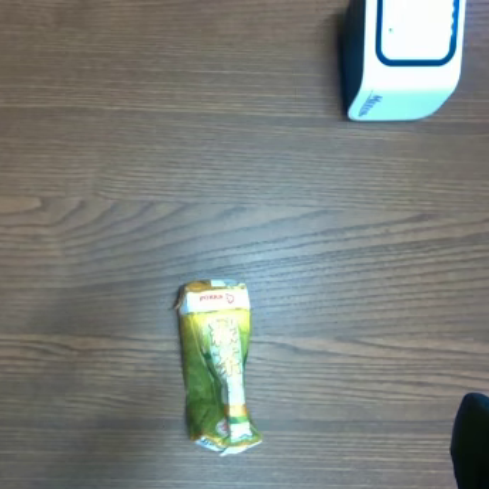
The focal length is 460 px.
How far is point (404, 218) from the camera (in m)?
0.440
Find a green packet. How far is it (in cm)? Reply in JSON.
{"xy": [216, 311], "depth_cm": 37.1}
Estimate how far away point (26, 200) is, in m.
0.415
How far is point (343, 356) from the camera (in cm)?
41.7
